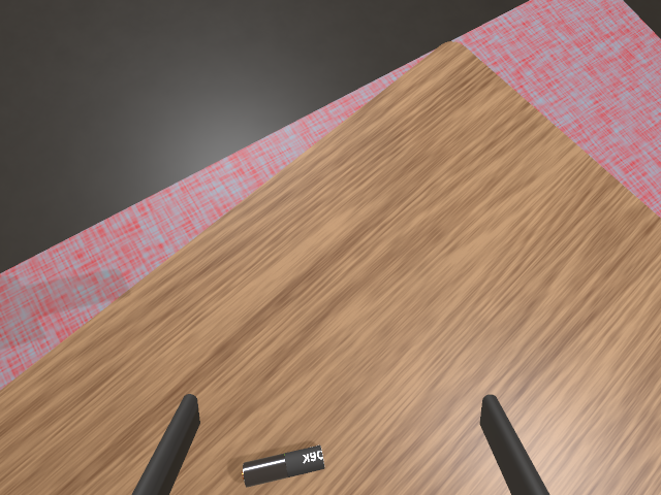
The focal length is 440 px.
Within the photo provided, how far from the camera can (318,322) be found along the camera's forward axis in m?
0.312

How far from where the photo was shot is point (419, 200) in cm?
34.5

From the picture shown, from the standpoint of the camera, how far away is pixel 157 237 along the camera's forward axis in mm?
321

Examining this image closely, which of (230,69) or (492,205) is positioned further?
(230,69)

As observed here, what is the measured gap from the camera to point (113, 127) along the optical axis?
44.12 inches

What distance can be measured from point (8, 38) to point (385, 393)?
1.417 m

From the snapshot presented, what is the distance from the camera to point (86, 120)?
3.677 ft

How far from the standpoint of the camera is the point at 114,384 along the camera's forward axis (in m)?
0.290

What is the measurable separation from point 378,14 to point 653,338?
1226 mm

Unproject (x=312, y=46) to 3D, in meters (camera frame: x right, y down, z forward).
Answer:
(-0.051, -0.569, 1.238)

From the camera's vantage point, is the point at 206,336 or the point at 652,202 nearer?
the point at 206,336

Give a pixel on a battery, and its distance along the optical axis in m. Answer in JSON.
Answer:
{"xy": [282, 466], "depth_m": 0.271}

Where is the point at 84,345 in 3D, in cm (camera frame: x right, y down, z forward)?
(-16.6, 6.7, 29.6)

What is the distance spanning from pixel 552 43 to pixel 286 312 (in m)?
0.342

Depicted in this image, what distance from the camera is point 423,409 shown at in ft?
0.984

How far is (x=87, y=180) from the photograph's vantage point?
107.4cm

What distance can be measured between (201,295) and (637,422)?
32.1 cm

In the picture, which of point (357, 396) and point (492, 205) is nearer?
point (357, 396)
